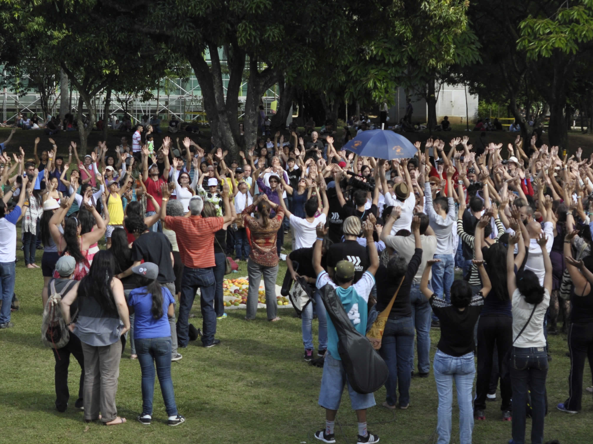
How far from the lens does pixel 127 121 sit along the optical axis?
143ft

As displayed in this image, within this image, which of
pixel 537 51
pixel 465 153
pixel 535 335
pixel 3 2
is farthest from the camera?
pixel 3 2

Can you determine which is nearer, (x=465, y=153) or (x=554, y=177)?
(x=554, y=177)

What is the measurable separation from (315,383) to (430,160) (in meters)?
9.21

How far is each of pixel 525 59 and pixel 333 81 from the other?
29.7 feet

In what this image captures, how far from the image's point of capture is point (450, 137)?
40818 millimetres

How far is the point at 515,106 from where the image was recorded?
111 ft

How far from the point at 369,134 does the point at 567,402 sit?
25.7ft

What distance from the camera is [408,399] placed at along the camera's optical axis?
26.9ft

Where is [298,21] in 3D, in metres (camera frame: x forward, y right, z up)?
(23.86, 0.05, 5.53)

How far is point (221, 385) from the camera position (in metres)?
8.84

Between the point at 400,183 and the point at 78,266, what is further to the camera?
the point at 400,183

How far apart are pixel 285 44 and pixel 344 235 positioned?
639 inches

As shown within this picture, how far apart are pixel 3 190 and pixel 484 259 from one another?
14643mm

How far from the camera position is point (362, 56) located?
24.0 meters

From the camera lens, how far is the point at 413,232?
28.6 ft

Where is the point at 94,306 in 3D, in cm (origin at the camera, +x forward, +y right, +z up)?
(748, -173, -73)

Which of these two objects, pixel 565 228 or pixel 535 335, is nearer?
pixel 535 335

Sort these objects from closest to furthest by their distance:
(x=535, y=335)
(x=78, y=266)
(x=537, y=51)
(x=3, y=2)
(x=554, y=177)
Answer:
1. (x=535, y=335)
2. (x=78, y=266)
3. (x=554, y=177)
4. (x=537, y=51)
5. (x=3, y=2)

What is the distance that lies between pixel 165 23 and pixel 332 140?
8.04 meters

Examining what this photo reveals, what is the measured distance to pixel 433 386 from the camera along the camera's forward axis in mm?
8859

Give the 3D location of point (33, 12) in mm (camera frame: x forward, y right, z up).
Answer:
(24427, -7418, 5907)

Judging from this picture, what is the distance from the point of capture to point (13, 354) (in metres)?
9.89
